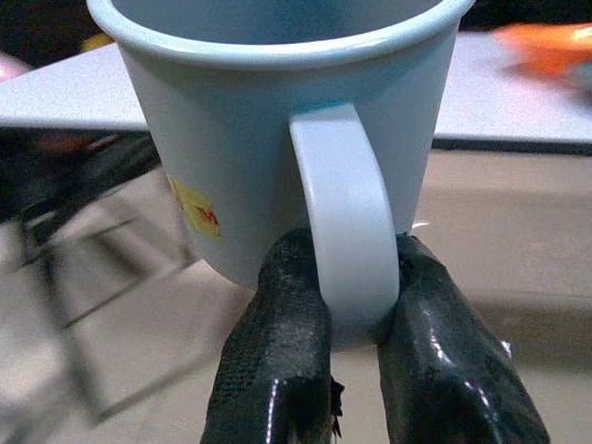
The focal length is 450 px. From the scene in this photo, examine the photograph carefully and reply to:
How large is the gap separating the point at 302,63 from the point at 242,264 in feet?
0.224

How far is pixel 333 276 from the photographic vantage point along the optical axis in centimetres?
6.5

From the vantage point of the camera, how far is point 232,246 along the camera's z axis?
117 millimetres

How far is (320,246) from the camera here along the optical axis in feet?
0.213

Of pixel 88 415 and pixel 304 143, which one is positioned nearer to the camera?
pixel 304 143

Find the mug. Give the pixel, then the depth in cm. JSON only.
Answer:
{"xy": [288, 100], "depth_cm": 7.8}

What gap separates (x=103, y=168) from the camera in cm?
90.9

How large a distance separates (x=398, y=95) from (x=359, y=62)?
0.013 m

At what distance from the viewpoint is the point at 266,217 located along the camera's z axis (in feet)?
0.343

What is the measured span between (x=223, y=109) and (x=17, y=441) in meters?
1.015

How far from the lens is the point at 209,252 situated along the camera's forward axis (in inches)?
5.38

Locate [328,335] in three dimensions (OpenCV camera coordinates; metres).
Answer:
(0.005, 0.016, 0.063)

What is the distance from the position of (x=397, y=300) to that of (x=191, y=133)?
0.049 metres

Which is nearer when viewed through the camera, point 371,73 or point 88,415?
point 371,73

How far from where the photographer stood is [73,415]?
0.871m

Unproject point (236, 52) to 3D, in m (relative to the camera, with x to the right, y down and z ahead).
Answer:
(-0.010, -0.027, 0.072)

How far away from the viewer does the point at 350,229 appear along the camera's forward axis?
65mm

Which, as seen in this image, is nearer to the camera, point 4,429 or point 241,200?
point 241,200
